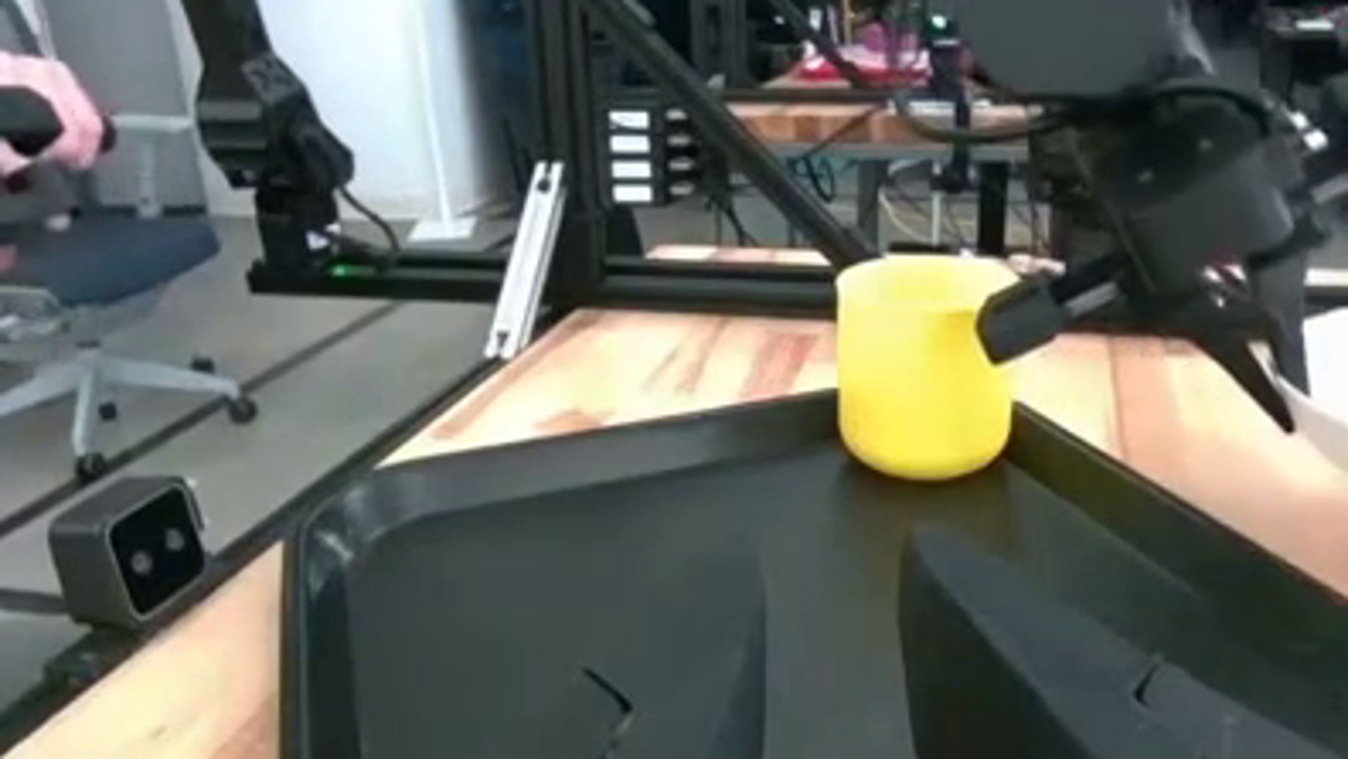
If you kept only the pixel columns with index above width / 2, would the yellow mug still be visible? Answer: yes
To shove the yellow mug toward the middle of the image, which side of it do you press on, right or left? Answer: right
